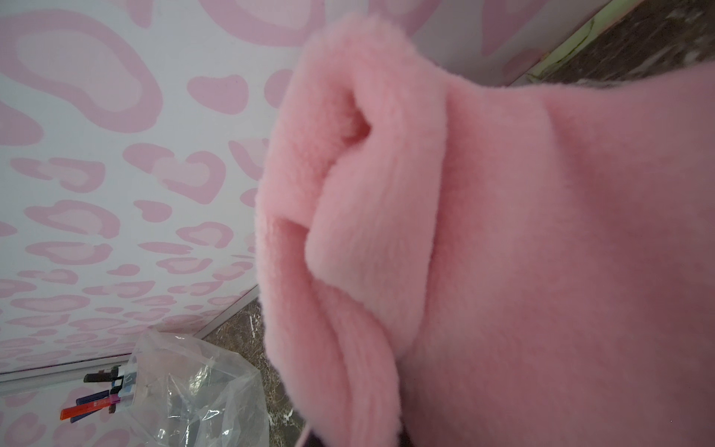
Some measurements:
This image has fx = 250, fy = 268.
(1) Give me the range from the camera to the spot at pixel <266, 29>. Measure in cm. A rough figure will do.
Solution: 15 centimetres
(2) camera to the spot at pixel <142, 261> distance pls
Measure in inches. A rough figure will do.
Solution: 13 inches
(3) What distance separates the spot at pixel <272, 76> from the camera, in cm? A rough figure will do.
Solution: 18 centimetres
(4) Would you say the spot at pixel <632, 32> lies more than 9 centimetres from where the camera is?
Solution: Yes
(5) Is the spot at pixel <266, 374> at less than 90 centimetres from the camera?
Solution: Yes
